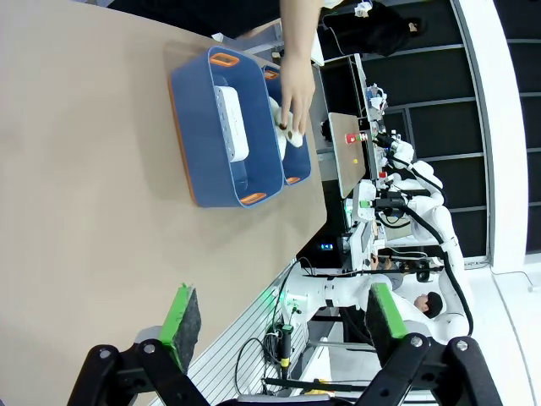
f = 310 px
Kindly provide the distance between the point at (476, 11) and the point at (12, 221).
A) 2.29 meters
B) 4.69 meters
B
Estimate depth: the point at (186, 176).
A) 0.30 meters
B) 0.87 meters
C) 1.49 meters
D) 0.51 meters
D
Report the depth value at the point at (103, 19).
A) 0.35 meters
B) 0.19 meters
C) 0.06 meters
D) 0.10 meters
A
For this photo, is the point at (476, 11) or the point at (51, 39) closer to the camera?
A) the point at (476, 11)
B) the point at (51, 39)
B
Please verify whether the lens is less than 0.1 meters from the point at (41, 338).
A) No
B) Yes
A
